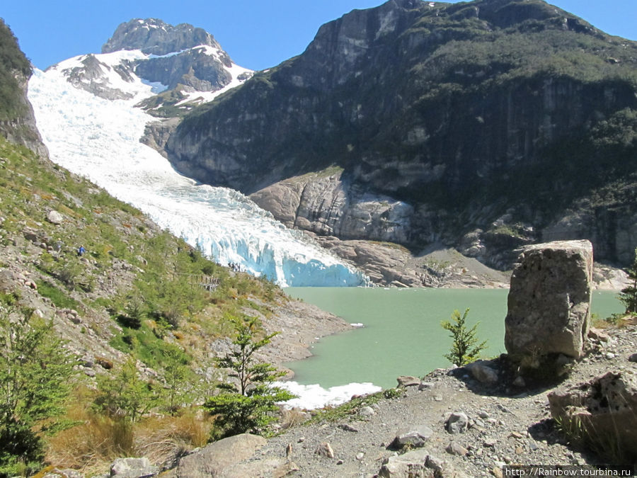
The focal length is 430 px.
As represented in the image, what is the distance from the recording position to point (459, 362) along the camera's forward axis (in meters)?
9.38

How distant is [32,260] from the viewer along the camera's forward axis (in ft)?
37.8

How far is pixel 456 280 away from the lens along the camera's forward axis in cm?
7762

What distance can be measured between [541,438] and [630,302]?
12582 millimetres

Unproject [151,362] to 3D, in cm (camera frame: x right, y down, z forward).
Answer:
(-430, 317, 1105)

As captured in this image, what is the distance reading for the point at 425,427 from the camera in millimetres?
4266

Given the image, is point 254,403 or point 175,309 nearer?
point 254,403

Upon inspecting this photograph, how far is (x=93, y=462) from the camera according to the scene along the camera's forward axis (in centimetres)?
467

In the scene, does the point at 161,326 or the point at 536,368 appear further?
the point at 161,326

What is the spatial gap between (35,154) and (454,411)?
2467 centimetres

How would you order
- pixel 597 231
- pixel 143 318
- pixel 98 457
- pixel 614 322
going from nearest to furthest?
pixel 98 457
pixel 614 322
pixel 143 318
pixel 597 231

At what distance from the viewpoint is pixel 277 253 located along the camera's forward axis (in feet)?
213

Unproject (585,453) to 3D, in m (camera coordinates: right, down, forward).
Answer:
(2.27, 1.82, 3.65)

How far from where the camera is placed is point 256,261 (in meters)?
63.3

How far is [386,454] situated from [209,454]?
1.68m

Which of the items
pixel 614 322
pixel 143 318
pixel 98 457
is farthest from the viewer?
pixel 143 318

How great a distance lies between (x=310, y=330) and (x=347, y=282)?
153ft

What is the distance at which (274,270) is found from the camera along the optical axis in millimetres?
64188

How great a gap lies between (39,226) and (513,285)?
13.7 metres

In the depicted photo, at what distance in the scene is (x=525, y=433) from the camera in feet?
13.4

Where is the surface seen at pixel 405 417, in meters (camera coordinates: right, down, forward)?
(0.98, 2.02, 4.86)

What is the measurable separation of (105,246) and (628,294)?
1956 cm

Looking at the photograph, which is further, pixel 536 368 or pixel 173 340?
pixel 173 340
